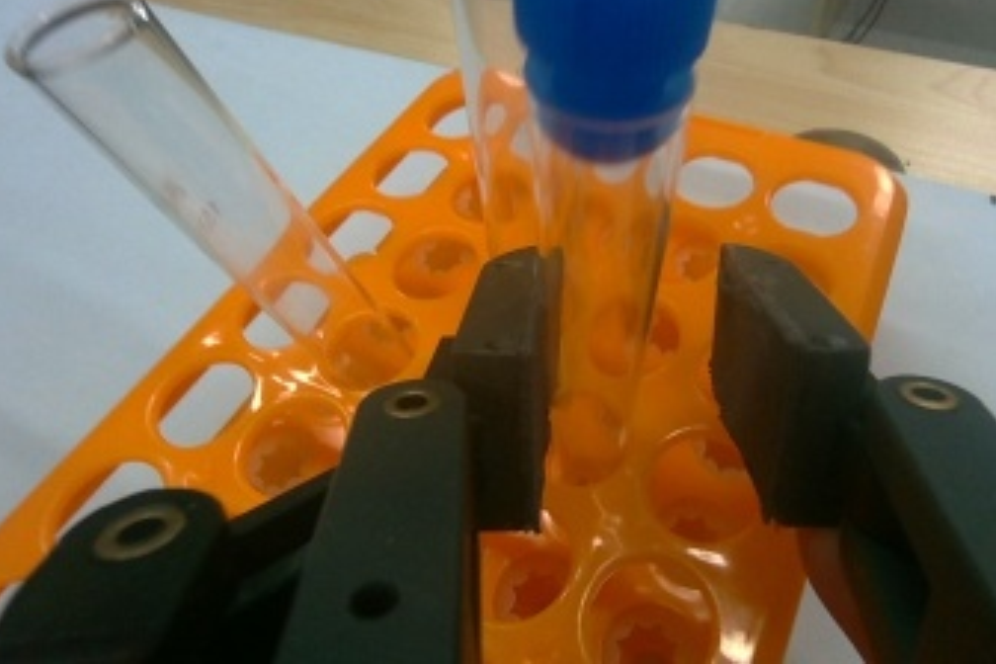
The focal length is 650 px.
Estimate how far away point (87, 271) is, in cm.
21.3
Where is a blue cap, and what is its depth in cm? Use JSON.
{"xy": [612, 7], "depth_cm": 3.8}
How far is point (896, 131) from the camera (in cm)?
25.1
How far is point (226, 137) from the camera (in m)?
0.082
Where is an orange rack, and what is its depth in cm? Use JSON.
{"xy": [653, 579], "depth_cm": 9.5}
